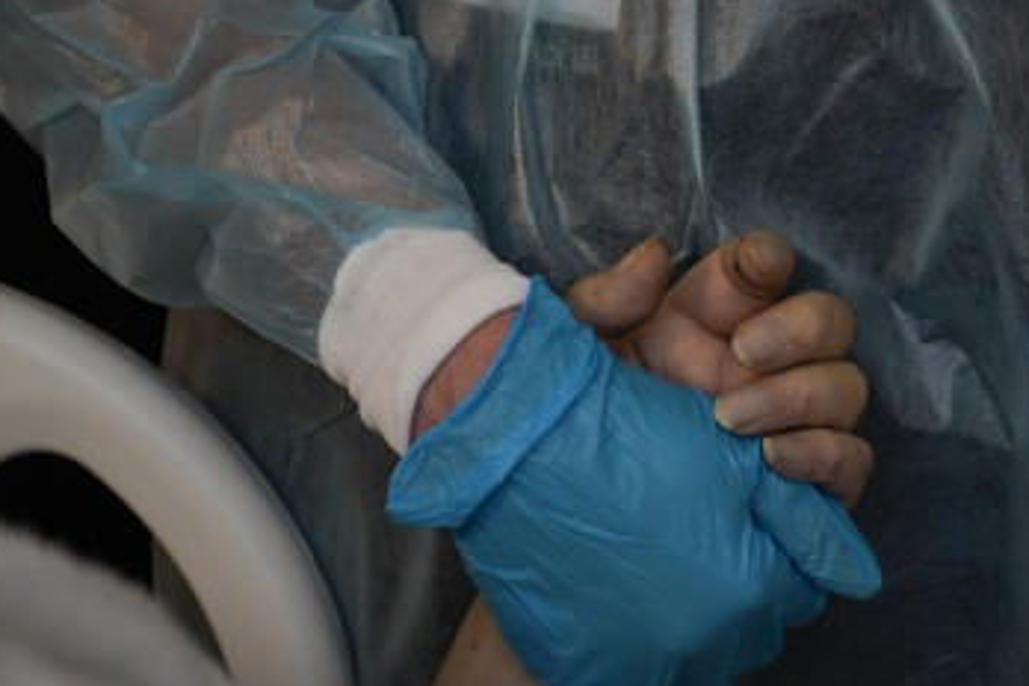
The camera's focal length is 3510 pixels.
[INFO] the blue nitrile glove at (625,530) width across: 10.2 cm
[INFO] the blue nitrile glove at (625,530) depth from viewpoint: 110.5 cm
